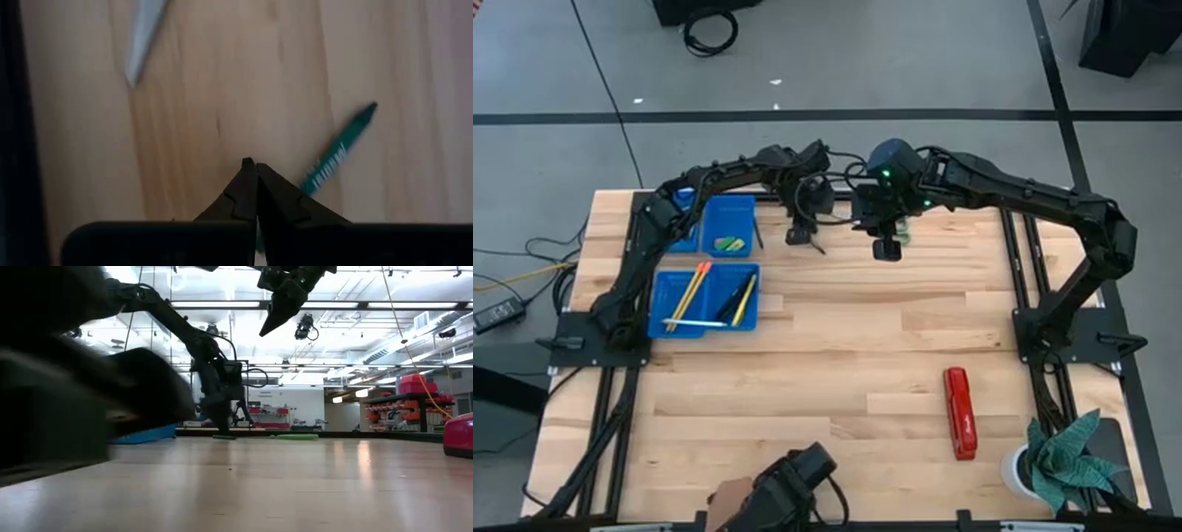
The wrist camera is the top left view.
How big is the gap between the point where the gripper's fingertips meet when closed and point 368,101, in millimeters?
62

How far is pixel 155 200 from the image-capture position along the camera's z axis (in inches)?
3.93

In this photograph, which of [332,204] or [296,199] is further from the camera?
[332,204]

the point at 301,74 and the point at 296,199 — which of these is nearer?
the point at 296,199

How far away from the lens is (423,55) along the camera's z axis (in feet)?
0.374

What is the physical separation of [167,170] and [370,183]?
0.303ft

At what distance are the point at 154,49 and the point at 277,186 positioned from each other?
7.2cm

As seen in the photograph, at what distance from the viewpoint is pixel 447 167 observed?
118 millimetres

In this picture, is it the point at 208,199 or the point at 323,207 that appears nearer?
the point at 323,207

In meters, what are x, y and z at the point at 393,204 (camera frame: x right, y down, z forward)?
(0.074, 0.033, 0.113)

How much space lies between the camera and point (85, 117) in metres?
0.095

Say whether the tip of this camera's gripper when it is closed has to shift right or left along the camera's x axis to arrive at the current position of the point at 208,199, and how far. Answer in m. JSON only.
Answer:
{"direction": "left", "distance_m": 0.023}

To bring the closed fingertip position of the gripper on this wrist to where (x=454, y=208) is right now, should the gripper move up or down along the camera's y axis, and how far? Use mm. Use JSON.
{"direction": "down", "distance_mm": 18}

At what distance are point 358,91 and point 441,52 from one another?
48 mm

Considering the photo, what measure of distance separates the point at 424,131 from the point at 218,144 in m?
0.100

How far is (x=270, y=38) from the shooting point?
103mm

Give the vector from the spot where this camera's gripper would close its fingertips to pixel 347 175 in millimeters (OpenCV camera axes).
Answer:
(40, 0, 0)

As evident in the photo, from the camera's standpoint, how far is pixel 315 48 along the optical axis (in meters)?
0.106

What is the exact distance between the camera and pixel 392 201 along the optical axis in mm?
113

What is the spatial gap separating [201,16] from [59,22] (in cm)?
5.5

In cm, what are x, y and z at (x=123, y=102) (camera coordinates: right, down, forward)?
(-4.6, -1.3, 9.6)

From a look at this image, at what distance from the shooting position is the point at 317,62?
10.7 centimetres

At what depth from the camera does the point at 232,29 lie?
10.1 centimetres

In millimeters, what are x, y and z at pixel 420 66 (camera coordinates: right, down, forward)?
(88, -33, 114)

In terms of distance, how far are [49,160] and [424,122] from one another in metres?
0.168
